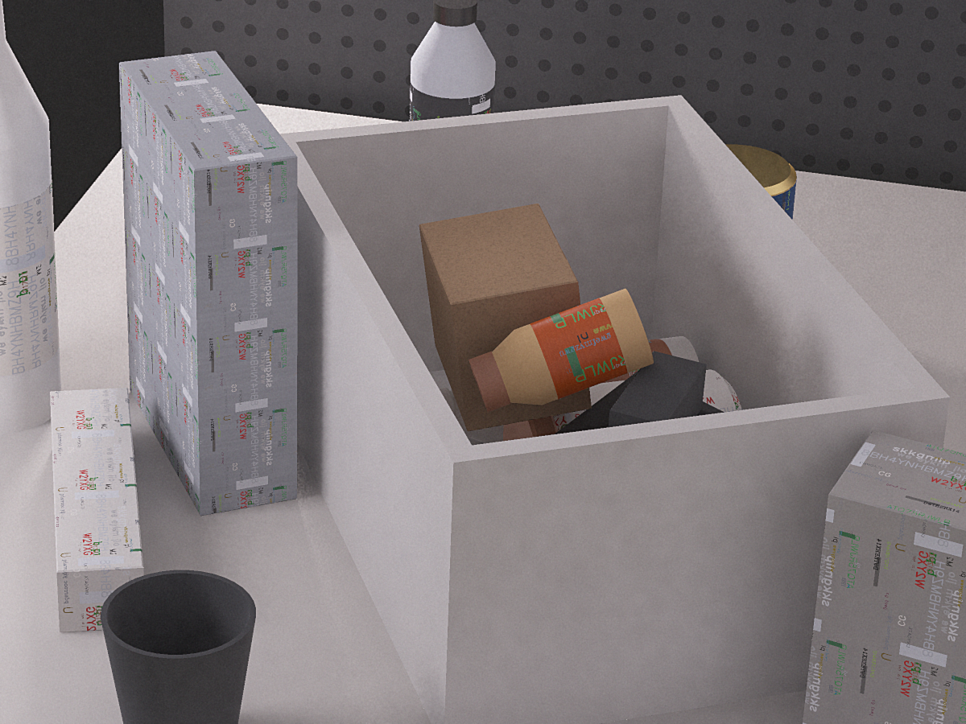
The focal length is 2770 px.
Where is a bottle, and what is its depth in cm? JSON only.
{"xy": [564, 353], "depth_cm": 146.0}
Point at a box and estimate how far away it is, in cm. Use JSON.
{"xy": [93, 502], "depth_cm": 151.5}
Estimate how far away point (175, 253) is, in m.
1.537
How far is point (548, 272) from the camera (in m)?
1.508
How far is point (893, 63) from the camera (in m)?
1.988
